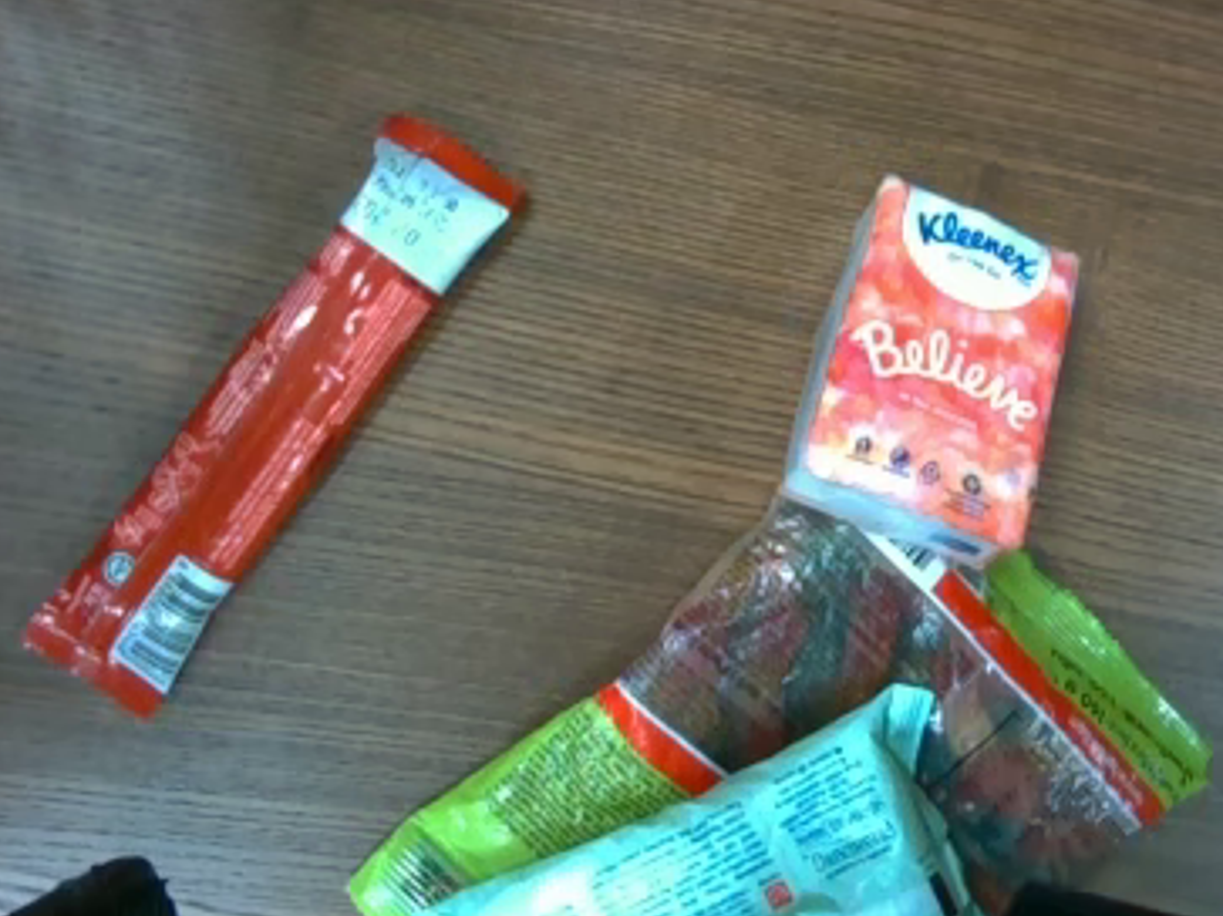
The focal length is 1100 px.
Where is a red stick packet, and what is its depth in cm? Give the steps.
Position in the image: (116, 628)
Opposite edges: (85, 677), (464, 146)
Span in the image = sqrt((464 - 85)^2 + (677 - 146)^2) = 652 px
Actual span: about 15.3 cm
Depth = focal length * actual span / span in the image = 1100 * 15.3 / 652 = 25.8 cm
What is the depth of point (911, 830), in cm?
23.5
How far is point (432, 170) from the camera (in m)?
0.24
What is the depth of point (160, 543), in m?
0.25
